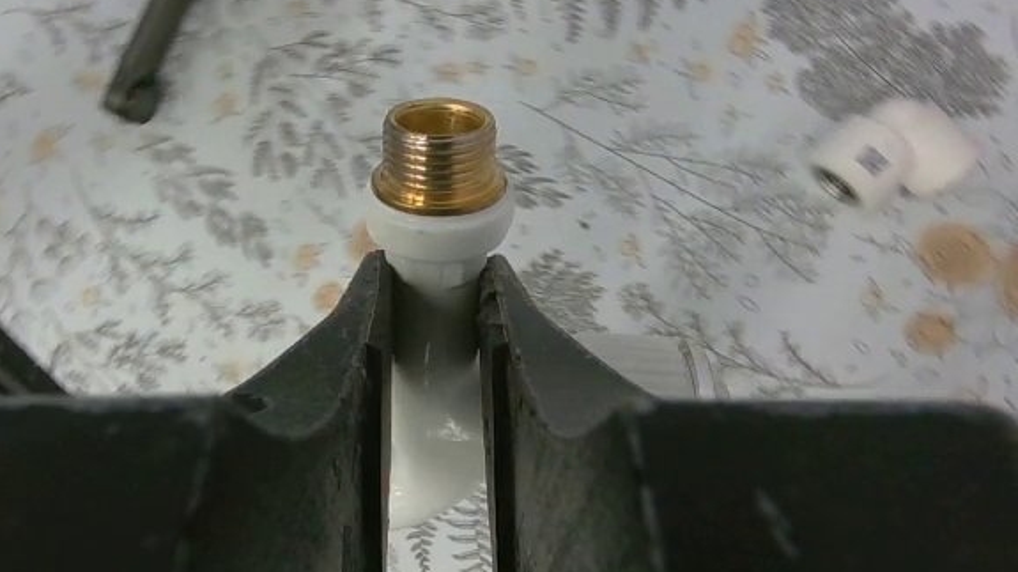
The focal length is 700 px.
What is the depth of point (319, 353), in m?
0.092
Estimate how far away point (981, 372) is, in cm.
32.2
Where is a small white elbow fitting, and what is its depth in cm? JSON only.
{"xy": [905, 146], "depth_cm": 30.2}
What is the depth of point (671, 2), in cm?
35.9
